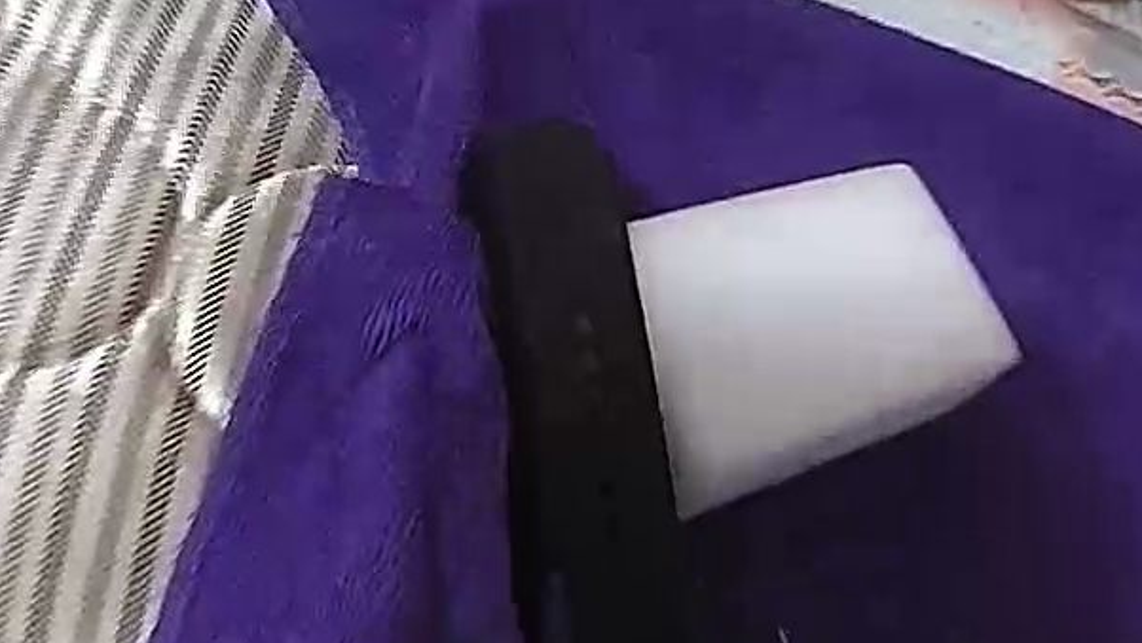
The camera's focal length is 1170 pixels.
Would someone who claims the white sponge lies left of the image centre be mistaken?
yes

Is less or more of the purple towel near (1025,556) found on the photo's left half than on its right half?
less

